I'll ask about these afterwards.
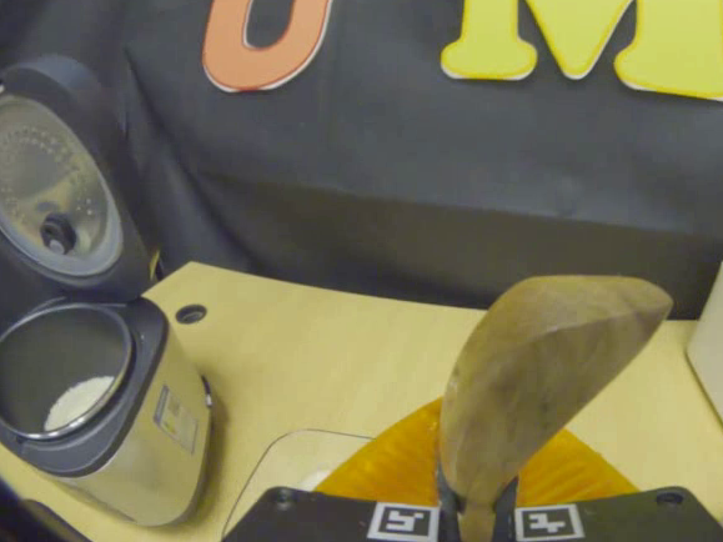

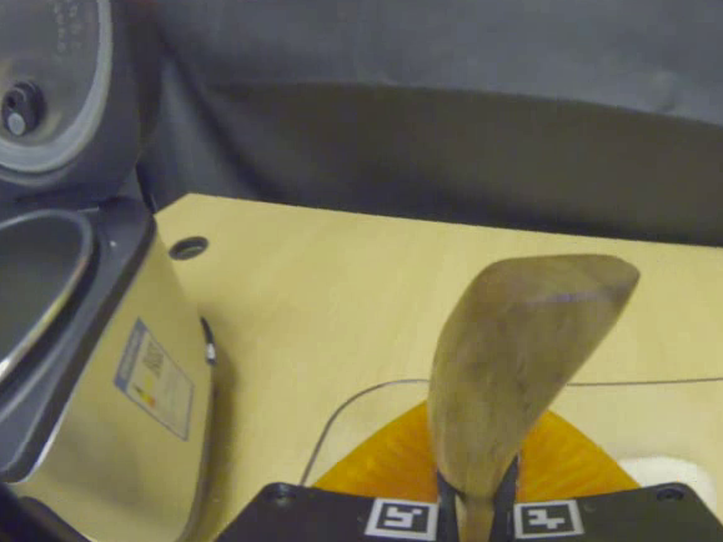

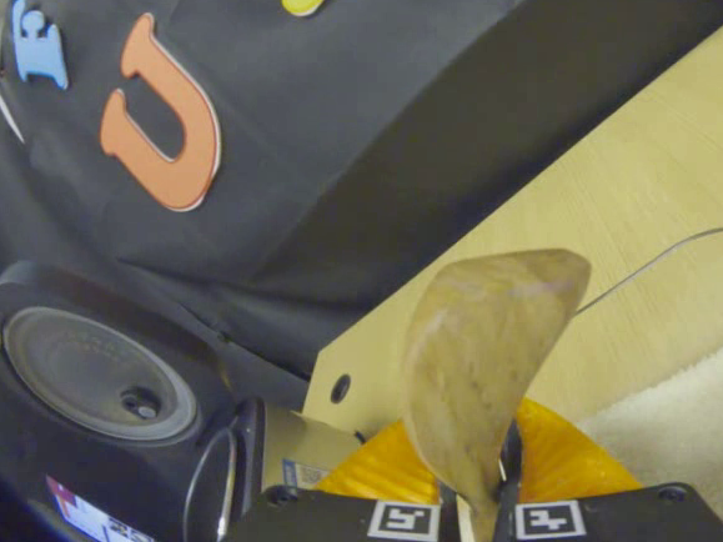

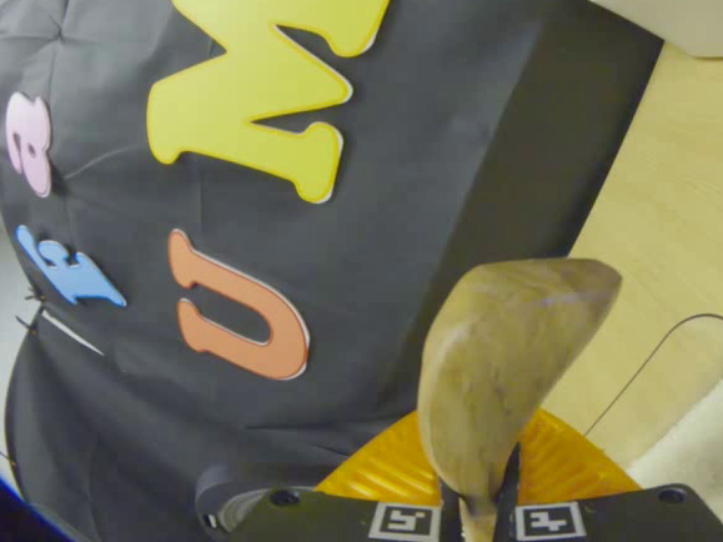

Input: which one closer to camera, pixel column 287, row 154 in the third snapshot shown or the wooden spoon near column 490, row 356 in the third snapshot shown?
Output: the wooden spoon near column 490, row 356 in the third snapshot shown
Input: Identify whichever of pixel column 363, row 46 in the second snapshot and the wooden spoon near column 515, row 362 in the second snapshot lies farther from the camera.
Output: pixel column 363, row 46 in the second snapshot
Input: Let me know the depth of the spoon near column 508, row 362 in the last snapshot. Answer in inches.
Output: about 3.0in
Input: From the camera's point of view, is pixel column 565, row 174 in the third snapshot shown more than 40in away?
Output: no
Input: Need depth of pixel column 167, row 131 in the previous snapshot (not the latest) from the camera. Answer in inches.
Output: about 21.5in
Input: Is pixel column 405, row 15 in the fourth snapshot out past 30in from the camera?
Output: no
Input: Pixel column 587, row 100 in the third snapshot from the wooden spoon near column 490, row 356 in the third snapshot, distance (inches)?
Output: about 17.5in
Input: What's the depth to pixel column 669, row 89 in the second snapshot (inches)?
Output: about 11.2in
